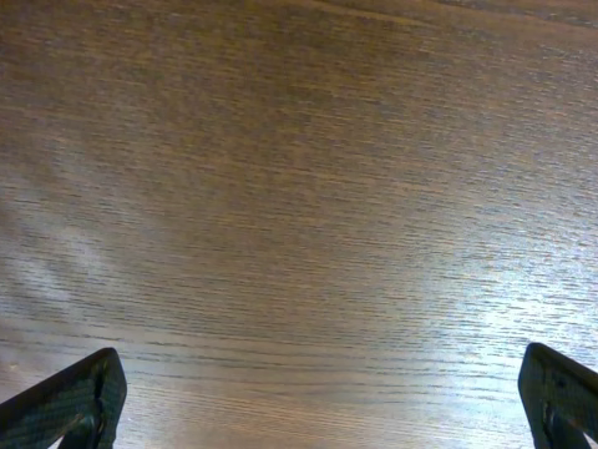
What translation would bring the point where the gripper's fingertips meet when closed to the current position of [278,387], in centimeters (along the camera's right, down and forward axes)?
(-1.5, 4.6, 10.5)

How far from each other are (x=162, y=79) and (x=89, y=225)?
0.226ft

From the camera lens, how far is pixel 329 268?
6.59 inches

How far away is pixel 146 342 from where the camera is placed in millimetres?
195

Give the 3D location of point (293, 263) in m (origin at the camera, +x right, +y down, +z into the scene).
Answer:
(-0.002, 0.016, 0.168)

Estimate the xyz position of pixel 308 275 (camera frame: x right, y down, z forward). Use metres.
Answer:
(0.004, 0.021, 0.170)

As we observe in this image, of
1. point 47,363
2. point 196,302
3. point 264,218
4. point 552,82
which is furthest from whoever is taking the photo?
point 47,363

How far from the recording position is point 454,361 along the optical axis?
0.602ft

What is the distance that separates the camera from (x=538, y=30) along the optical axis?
122 millimetres

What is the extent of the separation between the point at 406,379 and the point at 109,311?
5.60 inches

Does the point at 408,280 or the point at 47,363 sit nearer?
the point at 408,280

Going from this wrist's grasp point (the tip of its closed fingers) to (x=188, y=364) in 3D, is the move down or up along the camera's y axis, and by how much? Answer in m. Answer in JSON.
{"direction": "down", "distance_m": 0.034}

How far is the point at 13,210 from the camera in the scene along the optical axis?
169mm

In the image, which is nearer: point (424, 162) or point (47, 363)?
point (424, 162)

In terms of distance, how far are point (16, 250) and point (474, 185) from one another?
0.617 ft

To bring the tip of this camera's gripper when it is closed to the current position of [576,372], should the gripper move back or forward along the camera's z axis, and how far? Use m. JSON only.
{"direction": "back", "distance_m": 0.020}

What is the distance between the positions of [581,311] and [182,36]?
19.0cm

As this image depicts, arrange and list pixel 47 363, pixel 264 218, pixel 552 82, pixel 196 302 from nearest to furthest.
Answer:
pixel 552 82 < pixel 264 218 < pixel 196 302 < pixel 47 363

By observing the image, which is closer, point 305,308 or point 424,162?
point 424,162

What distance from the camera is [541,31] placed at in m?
0.122

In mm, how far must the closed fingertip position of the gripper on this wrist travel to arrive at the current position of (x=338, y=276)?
76

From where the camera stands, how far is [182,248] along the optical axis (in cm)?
16.9

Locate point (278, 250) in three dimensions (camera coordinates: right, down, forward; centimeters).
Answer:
(-0.8, 1.0, 16.6)

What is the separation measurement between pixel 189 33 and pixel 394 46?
0.066 m

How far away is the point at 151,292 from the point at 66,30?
0.104 m

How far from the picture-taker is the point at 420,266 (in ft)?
0.534

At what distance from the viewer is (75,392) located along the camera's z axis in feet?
0.259
